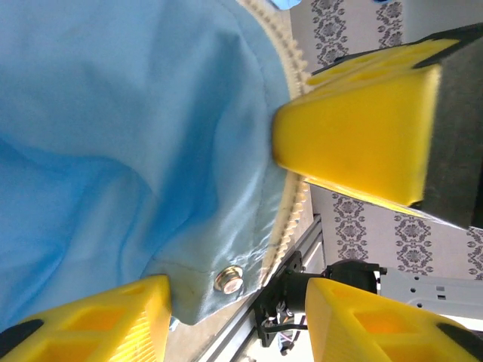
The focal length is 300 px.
> offset fingertips→the round metal snap, gripper frame, all three axes
0.4 centimetres to the left / 0.6 centimetres up / 0.1 centimetres back
